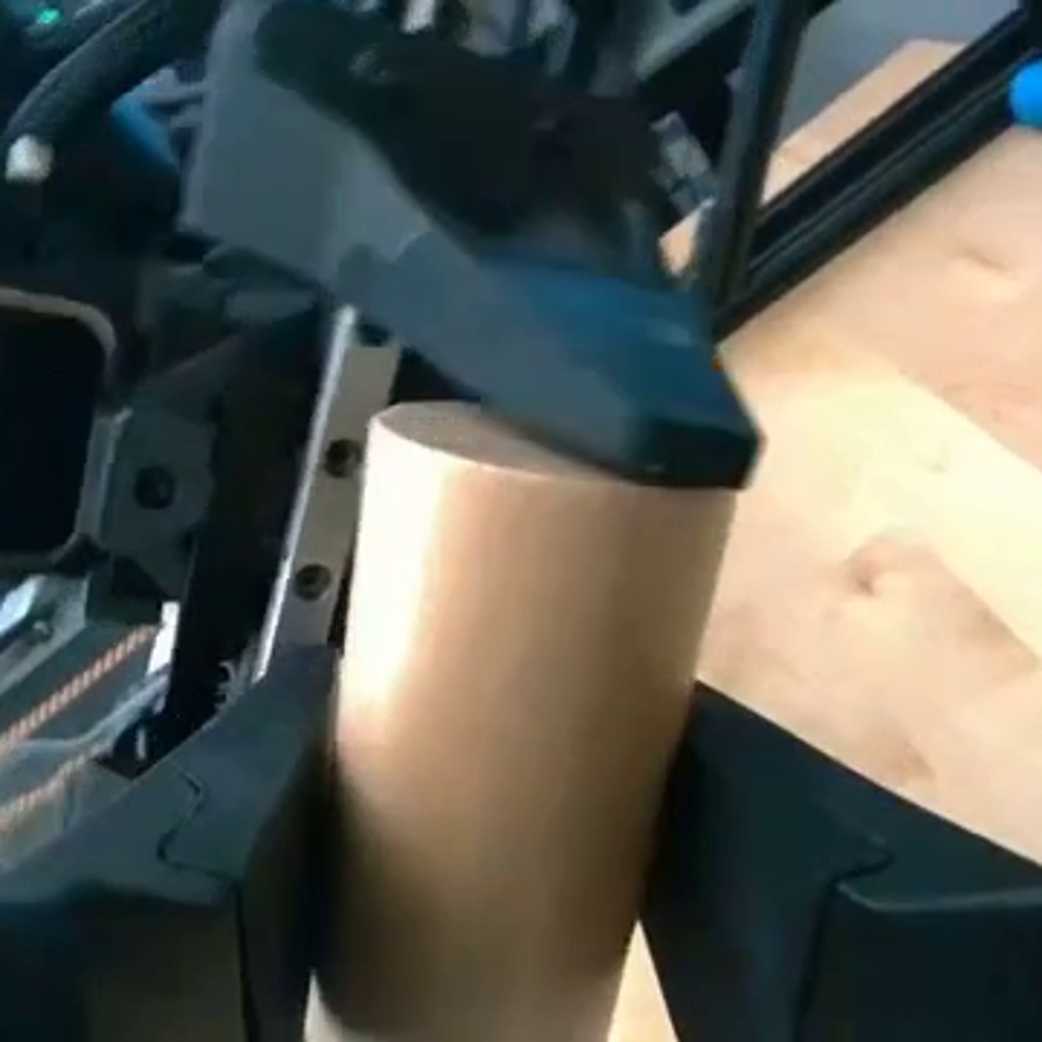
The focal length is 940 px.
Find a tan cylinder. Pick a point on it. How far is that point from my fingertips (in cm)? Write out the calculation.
Where the fingertips would meet: pixel (482, 695), depth ≈ 11.0 cm
Tan cylinder: pixel (534, 589), depth ≈ 7.0 cm
Forward = object depth − fingertip depth = 7.0 − 11.0 = -4.0 cm
Right of the fingertips ≈ 0.0 cm
Down from the fingertips ≈ -1.5 cm
Distance = √(forward² + right² + down²) = √((-4.0)² + 0.0² + (-1.5)²) = 4.3 cm
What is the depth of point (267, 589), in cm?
15.0
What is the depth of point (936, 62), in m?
0.568
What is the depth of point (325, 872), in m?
0.074
